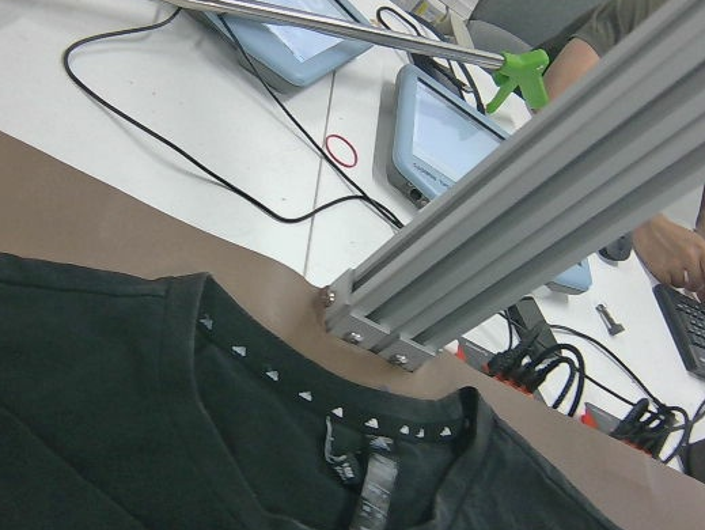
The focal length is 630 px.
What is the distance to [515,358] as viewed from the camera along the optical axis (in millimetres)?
547

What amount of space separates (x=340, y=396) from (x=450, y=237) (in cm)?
10.1

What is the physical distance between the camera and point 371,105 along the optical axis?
2.436 feet

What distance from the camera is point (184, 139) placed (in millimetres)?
525

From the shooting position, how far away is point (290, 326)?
33.2cm

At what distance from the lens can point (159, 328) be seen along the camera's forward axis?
0.28m

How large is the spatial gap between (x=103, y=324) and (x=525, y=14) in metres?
1.50

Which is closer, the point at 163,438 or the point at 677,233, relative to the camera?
the point at 163,438

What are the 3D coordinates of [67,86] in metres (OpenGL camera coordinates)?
(-0.218, 0.137, -0.477)

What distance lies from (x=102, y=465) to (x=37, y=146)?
0.925ft

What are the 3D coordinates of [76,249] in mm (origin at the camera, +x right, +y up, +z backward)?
(-125, 7, -283)

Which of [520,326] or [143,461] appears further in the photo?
[520,326]

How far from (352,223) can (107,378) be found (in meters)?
0.37

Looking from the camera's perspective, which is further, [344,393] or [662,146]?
[344,393]

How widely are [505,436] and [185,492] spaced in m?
0.20

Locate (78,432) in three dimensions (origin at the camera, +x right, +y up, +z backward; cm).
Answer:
(-10.5, -6.4, -23.6)

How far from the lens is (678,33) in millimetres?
219

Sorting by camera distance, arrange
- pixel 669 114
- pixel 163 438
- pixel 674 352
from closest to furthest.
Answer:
pixel 669 114 < pixel 163 438 < pixel 674 352

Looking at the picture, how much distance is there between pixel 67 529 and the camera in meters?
0.22

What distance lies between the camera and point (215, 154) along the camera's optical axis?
0.54 metres

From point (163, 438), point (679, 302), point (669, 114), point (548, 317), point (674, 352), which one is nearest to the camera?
point (669, 114)

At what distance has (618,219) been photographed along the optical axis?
10.73 inches

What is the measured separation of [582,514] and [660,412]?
0.27 m
